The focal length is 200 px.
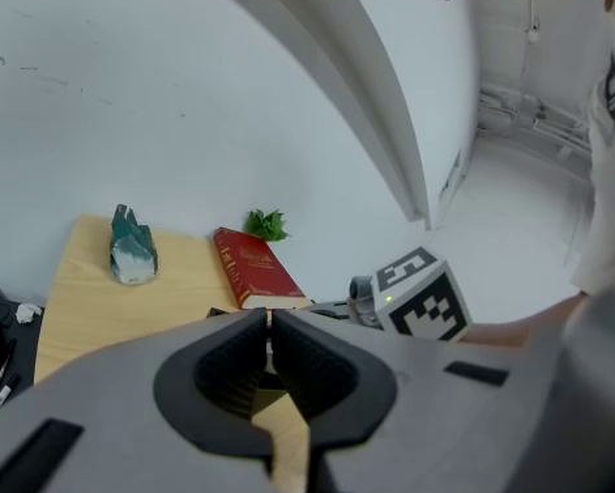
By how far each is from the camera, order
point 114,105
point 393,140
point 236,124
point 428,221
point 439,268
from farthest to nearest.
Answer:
point 428,221 → point 393,140 → point 236,124 → point 114,105 → point 439,268

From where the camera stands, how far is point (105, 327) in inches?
7.25

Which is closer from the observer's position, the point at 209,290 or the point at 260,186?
the point at 209,290

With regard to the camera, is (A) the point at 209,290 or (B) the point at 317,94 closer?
(A) the point at 209,290

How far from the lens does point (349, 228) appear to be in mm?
1156

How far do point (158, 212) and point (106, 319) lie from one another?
309 millimetres

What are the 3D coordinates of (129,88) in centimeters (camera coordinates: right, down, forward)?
(-34.2, -30.5, 20.9)

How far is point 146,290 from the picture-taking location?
27.9 cm

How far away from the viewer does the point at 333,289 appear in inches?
62.03

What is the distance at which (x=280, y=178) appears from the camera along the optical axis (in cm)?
61.8

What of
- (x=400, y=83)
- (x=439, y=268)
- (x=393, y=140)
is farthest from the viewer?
(x=393, y=140)

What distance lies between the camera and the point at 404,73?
0.493m

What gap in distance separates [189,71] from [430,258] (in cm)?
52.4

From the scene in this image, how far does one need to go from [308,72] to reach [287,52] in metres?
0.094

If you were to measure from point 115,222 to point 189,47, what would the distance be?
394 millimetres

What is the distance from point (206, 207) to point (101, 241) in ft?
0.941

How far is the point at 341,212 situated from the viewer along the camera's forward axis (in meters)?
1.002

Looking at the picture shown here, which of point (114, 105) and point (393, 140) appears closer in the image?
point (114, 105)

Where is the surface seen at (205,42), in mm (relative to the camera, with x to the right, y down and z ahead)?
(-200, -434, 246)

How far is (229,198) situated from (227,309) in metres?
0.318

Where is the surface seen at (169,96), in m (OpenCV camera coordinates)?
(-0.284, -0.313, 0.273)

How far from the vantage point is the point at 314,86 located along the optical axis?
0.491m

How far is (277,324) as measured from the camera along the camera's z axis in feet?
0.345
